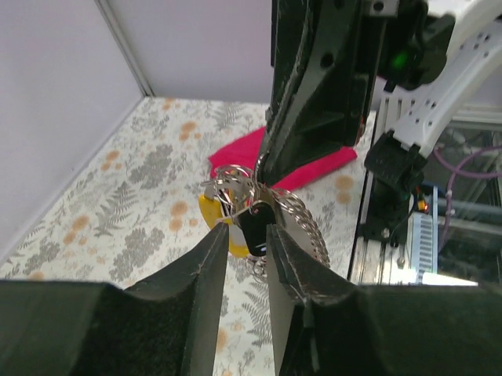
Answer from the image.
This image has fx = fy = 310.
Prompt: How far forward must the end effector still travel before its fingertips draw level with the black-tagged key? In millimetres, please.
Response: approx. 21 millimetres

Prompt: Left/right offset of the black-tagged key with respect to the end effector? In millimetres, please.
Response: right: 4 millimetres

